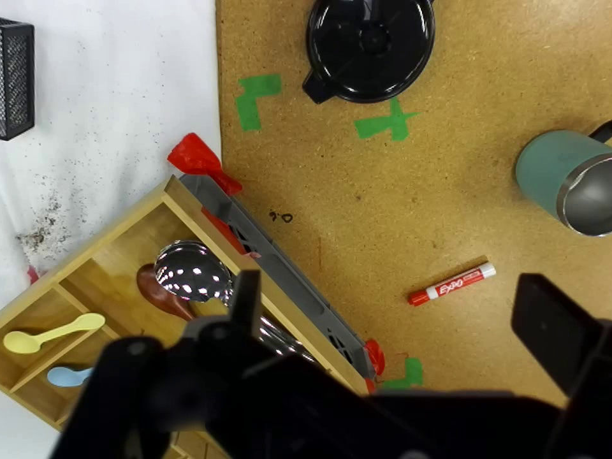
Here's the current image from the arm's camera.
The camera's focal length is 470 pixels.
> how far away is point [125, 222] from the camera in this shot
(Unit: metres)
0.415
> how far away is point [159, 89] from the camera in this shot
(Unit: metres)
0.511
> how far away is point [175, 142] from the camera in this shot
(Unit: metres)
0.536
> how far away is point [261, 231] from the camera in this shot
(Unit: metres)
0.579
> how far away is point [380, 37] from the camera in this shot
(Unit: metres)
0.438
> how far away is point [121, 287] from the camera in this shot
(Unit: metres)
0.478
